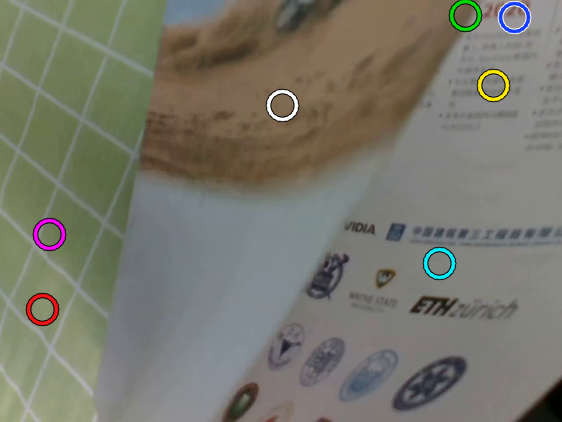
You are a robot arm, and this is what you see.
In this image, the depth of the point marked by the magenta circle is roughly 12.0 in.
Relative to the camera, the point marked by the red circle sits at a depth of 11.8 in.
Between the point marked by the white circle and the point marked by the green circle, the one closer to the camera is the point marked by the green circle.
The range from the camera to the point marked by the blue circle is 6.9 in.
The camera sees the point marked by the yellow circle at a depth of 7.2 in.
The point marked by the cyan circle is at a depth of 7.3 in.
